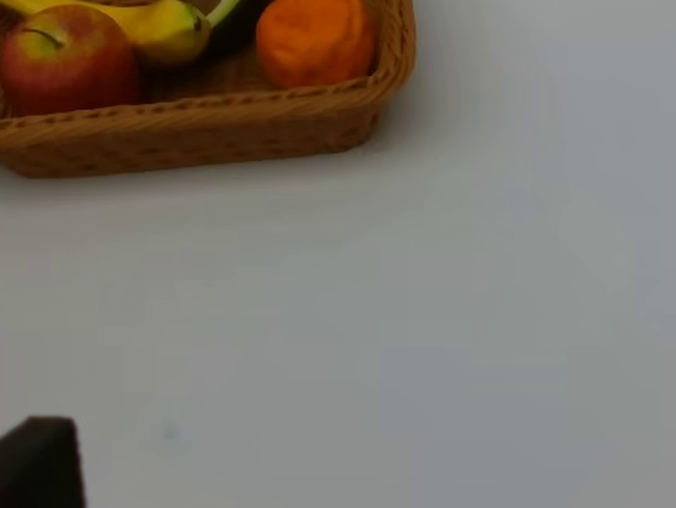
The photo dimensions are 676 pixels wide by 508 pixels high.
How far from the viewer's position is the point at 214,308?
0.479 metres

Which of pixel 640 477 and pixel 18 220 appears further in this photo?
pixel 18 220

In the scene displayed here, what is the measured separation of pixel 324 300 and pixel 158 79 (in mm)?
215

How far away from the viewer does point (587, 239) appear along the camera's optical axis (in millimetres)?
472

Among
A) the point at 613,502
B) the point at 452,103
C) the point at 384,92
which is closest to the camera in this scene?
the point at 613,502

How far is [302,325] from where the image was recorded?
463mm

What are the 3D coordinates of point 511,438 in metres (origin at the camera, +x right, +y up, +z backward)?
(0.079, -0.084, -0.402)

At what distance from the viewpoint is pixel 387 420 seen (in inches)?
16.47

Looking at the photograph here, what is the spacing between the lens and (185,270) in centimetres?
50.1

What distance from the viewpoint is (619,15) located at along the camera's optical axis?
0.596m

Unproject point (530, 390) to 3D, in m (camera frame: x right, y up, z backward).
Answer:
(0.091, -0.065, -0.417)

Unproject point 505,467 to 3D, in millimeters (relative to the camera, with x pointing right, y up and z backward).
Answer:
(75, -95, -393)

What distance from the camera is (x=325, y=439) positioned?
16.40 inches

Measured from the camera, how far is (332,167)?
1.767ft

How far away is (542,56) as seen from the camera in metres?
0.579

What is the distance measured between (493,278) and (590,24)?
23.2 cm

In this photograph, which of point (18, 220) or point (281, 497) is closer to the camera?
point (281, 497)

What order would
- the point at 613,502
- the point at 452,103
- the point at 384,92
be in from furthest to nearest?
1. the point at 452,103
2. the point at 384,92
3. the point at 613,502

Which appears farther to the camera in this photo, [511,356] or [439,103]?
[439,103]

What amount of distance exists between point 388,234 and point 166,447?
165 mm

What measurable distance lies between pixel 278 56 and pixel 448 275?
6.69 inches

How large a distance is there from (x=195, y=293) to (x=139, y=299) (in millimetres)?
31

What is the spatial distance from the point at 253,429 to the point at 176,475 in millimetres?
40
